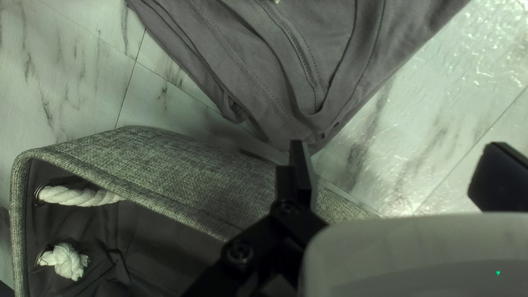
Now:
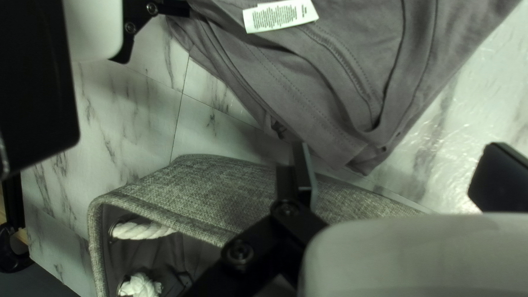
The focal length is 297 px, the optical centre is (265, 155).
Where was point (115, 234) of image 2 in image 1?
[41, 197]
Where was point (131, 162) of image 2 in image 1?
[70, 128]
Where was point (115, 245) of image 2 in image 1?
[40, 209]
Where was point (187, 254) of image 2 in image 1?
[121, 231]
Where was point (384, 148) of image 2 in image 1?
[322, 135]
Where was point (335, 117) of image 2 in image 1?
[283, 101]
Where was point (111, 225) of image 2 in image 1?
[39, 187]
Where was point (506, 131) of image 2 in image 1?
[427, 133]
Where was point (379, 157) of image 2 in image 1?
[318, 144]
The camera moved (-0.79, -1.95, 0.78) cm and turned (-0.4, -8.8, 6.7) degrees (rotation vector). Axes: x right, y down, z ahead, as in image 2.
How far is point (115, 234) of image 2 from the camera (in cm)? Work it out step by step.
Match in image 1: (41, 197)
Lens distortion: small
Without the rotation = (41, 197) rotated by (0.4, 8.8, -6.7) degrees = (111, 212)
Shift in y = 212 - 234 = -22 px
Pixels from centre = 212 - 155 = 57 px
Depth = (focal length × move down - pixels from centre × move ahead) / shift = (297 × (-1.95) - 57 × 0.78) / (-22) = (-579.15 - 44.46) / (-22) = -623.61 / (-22) = 28.3 cm
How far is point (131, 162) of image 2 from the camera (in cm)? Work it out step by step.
Match in image 1: (70, 128)
Lens distortion: small
Without the rotation = (70, 128) rotated by (0.4, 8.8, -6.7) degrees = (128, 147)
Shift in y = 147 - 162 = -15 px
Pixels from centre = 147 - 155 = -8 px
Depth = (focal length × move down - pixels from centre × move ahead) / shift = (297 × (-1.95) - (-8) × 0.78) / (-15) = (-579.15 - (-6.24)) / (-15) = -572.91 / (-15) = 38.2 cm
